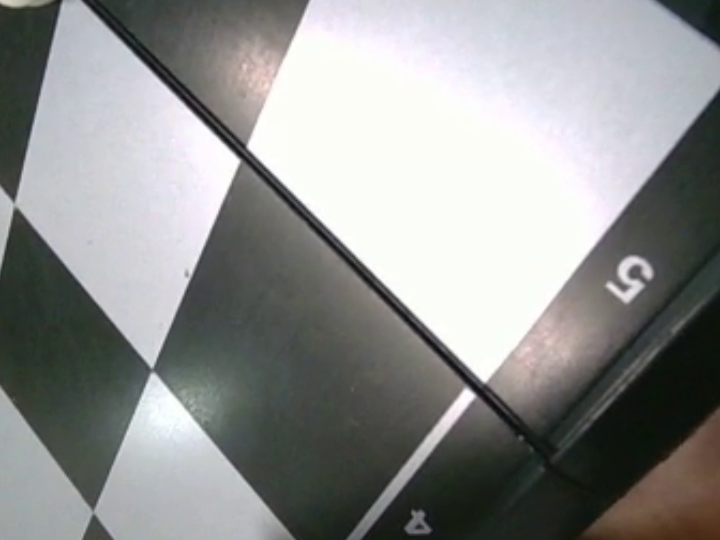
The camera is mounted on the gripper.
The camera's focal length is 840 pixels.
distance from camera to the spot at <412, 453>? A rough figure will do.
approx. 3 in
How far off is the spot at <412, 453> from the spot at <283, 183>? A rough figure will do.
approx. 1 in
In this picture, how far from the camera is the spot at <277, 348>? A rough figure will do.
approx. 4 in
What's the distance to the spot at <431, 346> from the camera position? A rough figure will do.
approx. 3 in
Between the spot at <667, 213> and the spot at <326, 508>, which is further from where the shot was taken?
the spot at <326, 508>
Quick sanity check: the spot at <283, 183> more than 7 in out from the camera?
no
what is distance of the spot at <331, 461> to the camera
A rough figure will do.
approx. 3 in
